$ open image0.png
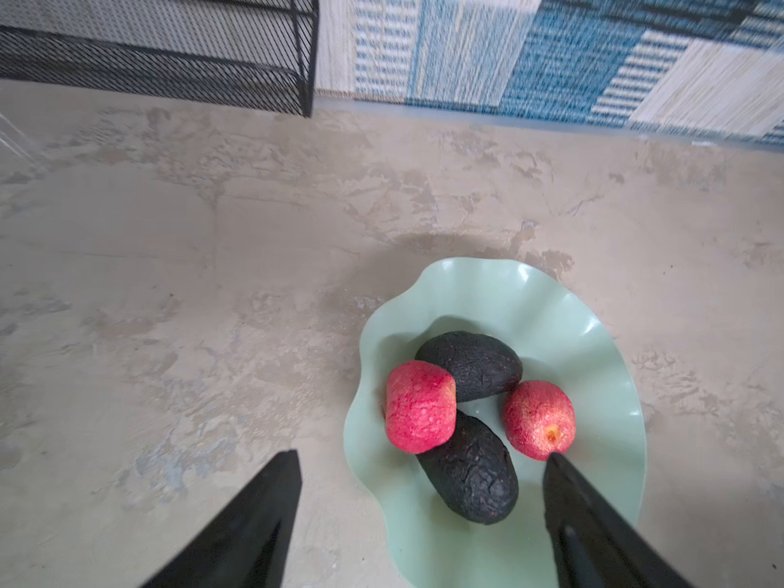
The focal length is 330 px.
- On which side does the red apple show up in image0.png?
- Right.
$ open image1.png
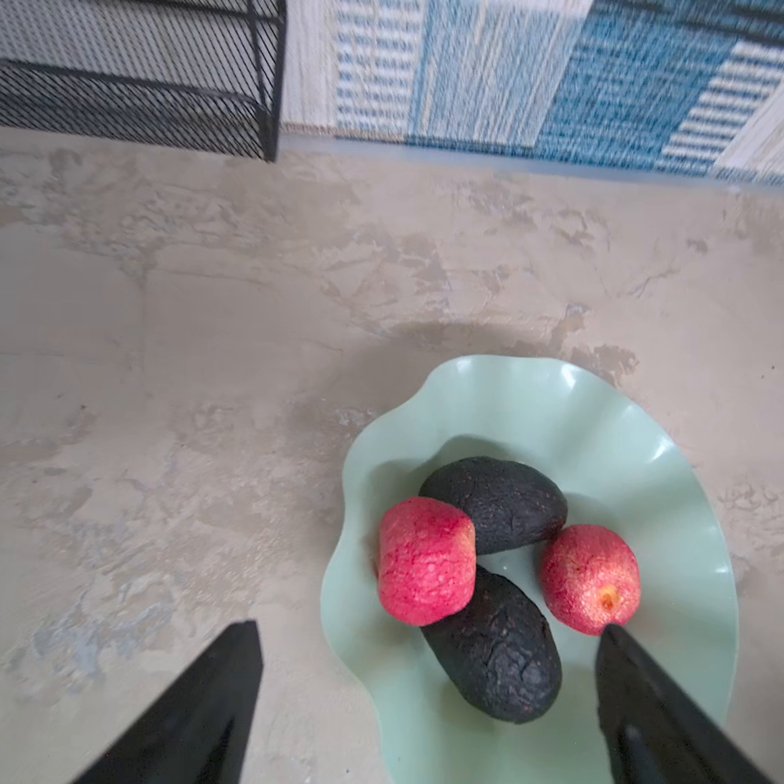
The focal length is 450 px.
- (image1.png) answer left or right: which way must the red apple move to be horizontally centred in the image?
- Left.
